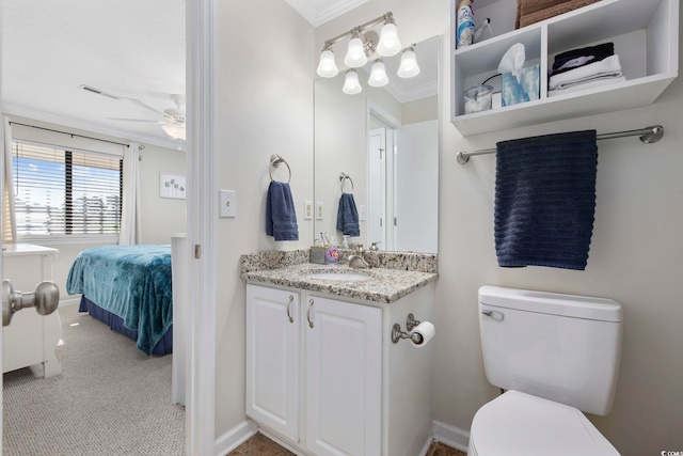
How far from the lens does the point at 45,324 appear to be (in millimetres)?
2252

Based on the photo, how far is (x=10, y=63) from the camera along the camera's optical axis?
8.57 ft

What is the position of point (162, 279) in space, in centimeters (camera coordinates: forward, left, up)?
(249, 139, -40)

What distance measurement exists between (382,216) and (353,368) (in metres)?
0.88

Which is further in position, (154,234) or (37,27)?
(154,234)

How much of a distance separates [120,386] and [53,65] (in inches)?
103

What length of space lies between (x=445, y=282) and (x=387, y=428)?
27.8 inches

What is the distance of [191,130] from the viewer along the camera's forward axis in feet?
4.76

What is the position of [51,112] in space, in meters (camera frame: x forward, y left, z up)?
(3.76, 3.40, 1.35)

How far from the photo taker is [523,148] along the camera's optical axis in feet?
4.19

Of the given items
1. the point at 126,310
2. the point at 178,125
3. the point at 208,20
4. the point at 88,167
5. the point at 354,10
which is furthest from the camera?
the point at 88,167

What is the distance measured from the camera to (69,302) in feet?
13.4

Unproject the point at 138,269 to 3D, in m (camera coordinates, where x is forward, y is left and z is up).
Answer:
(2.58, 1.64, -0.34)

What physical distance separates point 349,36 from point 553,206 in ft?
4.74

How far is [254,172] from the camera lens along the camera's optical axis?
1.68m

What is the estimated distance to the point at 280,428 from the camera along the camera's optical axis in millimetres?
1477

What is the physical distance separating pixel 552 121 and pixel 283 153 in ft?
4.30

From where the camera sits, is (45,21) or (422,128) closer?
(422,128)

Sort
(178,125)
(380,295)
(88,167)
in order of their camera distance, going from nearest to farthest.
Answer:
(380,295)
(178,125)
(88,167)

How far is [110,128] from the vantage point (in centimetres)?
430

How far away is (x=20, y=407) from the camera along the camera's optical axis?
189 centimetres

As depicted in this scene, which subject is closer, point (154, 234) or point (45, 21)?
point (45, 21)

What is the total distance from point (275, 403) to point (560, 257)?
1359 mm
